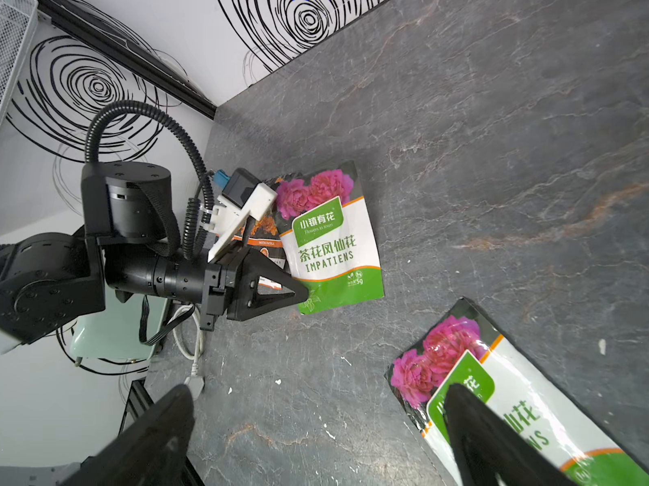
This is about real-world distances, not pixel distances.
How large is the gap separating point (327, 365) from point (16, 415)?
0.722m

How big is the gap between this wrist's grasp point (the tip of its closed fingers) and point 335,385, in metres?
0.230

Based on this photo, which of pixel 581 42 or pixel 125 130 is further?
pixel 125 130

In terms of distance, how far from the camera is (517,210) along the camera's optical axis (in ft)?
0.747

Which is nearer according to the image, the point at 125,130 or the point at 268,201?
the point at 268,201

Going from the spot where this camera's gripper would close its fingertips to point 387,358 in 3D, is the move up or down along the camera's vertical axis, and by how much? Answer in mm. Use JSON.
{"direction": "down", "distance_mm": 57}

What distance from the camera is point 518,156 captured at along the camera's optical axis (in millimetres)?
236

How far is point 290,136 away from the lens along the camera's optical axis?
18.75 inches

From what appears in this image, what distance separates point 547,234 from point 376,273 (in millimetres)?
149

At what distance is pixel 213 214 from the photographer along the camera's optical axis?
0.838 feet

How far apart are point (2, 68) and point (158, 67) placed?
11.42 inches

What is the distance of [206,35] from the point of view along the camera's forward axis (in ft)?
1.920

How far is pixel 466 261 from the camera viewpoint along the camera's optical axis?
24.5 centimetres

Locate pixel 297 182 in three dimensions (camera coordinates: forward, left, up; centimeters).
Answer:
(42.1, 4.2, 8.7)

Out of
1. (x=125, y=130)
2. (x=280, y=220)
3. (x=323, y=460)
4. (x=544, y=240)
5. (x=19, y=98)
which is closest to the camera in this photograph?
(x=544, y=240)

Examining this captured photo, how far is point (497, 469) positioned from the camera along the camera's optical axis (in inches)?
2.76

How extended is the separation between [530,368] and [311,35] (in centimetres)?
58.1

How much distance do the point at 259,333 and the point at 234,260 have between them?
0.182m

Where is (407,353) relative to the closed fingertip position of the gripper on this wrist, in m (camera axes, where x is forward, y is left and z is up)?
(0.157, -0.077, -0.045)

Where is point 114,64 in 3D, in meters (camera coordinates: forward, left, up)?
(0.648, 0.509, 0.404)

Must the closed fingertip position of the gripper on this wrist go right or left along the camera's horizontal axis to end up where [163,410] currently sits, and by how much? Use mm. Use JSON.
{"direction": "left", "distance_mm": 45}

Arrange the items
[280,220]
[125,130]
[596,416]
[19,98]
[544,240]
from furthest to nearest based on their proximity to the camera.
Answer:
[125,130] → [19,98] → [280,220] → [544,240] → [596,416]

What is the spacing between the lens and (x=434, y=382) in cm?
23.4

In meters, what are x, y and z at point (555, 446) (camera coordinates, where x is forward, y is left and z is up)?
(0.182, -0.152, -0.125)

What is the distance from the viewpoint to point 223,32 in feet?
1.864

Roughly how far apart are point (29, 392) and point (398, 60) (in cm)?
91.9

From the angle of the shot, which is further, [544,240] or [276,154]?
[276,154]
